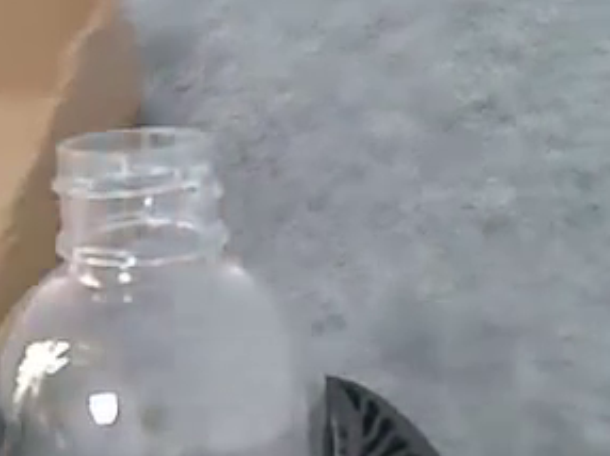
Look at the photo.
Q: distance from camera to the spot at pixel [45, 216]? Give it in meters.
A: Looks like 0.229 m.
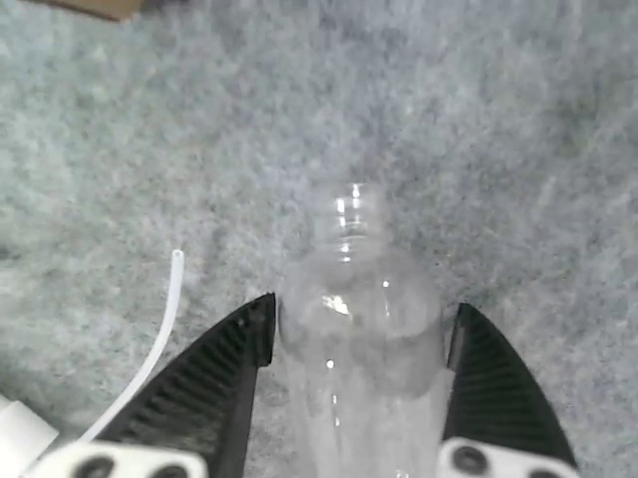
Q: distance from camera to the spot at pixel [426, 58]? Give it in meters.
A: Looks like 0.122 m.
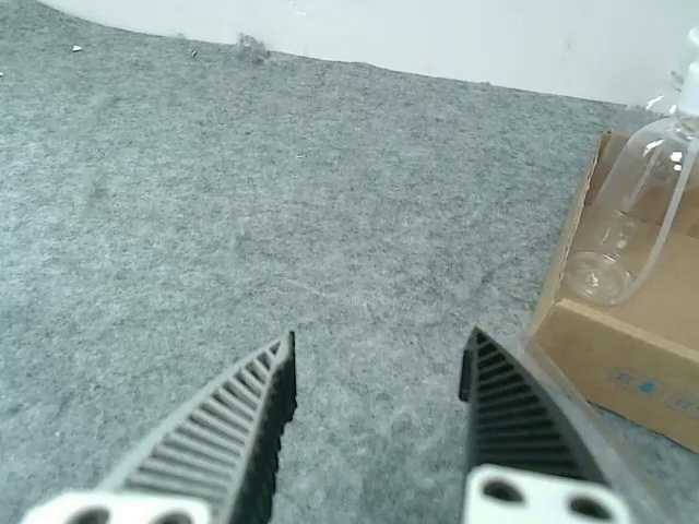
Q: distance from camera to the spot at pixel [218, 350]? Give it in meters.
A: Looks like 0.257 m.
